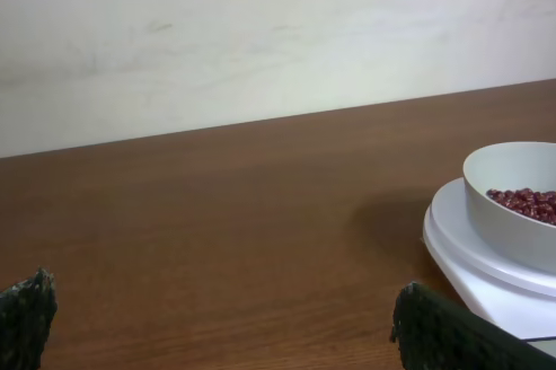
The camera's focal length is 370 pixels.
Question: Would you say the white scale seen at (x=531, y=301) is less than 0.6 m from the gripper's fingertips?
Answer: Yes.

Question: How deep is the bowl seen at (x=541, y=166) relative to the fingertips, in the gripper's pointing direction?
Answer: 20.4 cm.

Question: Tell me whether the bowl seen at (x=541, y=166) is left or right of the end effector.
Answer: Right.

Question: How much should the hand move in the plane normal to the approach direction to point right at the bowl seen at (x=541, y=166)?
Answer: 26.1 cm to the right and 5.7 cm down.

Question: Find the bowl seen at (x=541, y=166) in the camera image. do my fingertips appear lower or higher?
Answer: Lower.

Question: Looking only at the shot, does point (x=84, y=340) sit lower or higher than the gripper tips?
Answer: Lower.

